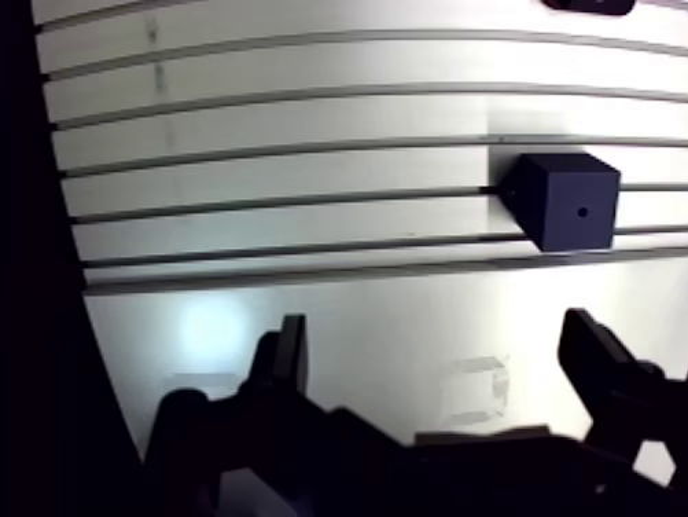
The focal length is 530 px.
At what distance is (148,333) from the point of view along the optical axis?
53.4 cm

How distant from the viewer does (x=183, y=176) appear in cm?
47.8

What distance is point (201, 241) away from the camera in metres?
0.506

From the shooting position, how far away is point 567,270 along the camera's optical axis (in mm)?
525

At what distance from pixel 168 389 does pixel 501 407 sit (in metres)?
0.394

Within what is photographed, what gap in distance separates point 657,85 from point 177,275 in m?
0.532

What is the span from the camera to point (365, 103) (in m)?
0.457

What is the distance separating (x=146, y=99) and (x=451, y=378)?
43.3 centimetres

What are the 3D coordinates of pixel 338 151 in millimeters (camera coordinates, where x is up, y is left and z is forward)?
(97, 5, 474)

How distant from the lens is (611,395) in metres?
0.111

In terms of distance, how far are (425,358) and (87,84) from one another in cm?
44.6

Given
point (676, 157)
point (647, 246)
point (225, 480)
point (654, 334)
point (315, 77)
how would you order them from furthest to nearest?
point (225, 480) → point (654, 334) → point (647, 246) → point (676, 157) → point (315, 77)

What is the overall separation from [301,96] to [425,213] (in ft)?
0.527

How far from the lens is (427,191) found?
0.499 meters

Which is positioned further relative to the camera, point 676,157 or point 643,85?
point 676,157

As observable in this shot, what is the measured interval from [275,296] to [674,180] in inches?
17.73

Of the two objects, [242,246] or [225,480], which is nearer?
[242,246]

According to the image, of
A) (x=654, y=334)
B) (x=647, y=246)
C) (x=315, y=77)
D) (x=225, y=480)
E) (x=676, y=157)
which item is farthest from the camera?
(x=225, y=480)

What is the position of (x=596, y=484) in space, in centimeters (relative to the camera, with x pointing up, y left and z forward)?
(-3.9, -4.4, 7.7)

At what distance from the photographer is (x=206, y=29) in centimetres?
42.1

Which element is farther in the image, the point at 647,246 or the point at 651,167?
the point at 647,246

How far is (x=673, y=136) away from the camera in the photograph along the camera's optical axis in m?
0.473

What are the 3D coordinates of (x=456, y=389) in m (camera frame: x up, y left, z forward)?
(-0.150, -0.129, 0.584)
